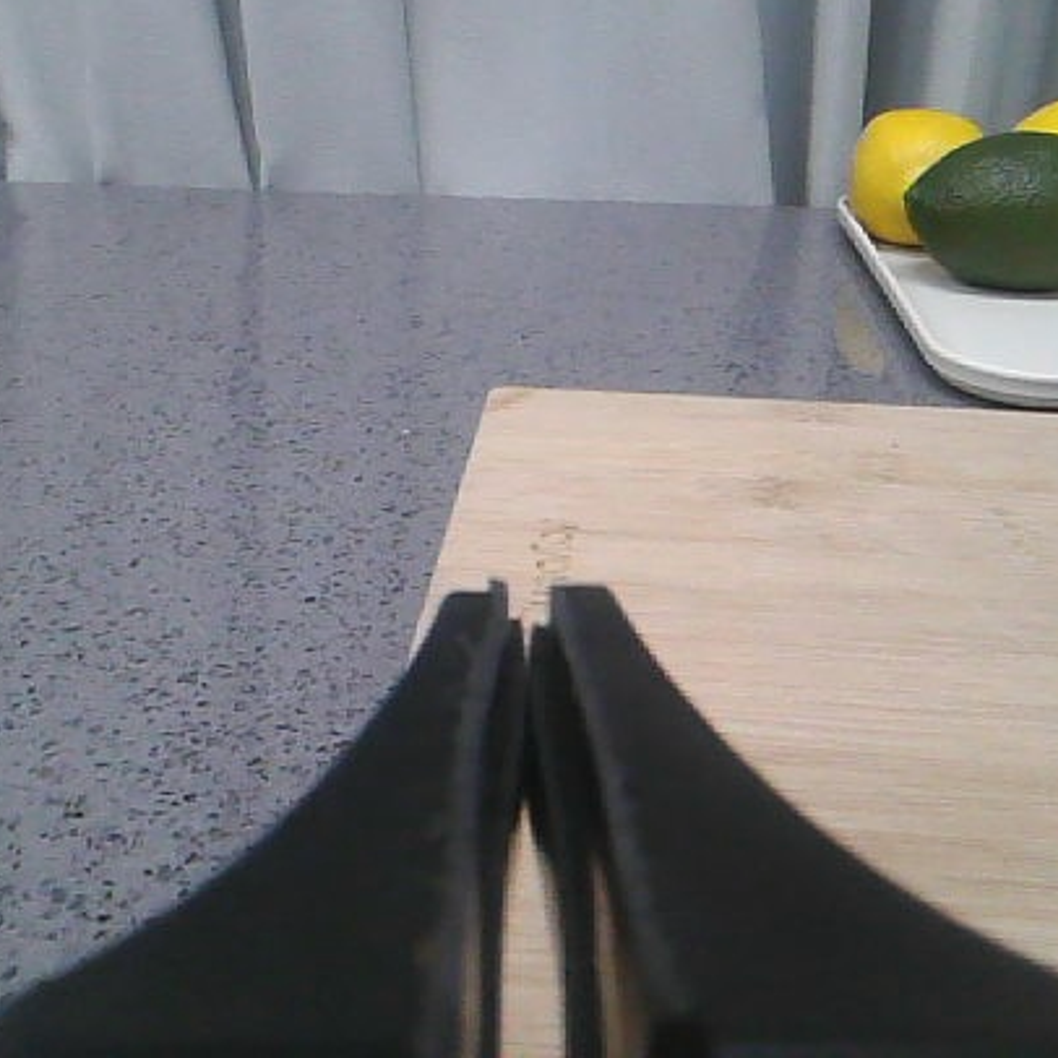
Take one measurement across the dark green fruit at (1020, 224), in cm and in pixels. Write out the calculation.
Actual size: about 6.3 cm
Endpoints: (1020, 134), (1020, 290)
Size in pixels = 290 - 134 = 156 px
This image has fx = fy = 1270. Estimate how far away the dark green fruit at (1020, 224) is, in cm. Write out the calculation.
Depth = focal length * actual size / size in pixels = 1270 * 6.3 / 156 = 51.3 cm
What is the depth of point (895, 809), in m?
0.216
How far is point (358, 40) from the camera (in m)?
0.658
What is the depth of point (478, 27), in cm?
66.3
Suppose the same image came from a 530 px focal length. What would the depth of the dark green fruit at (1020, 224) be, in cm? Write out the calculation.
Depth = focal length * actual size / size in pixels = 530 * 6.3 / 156 = 21.4 cm
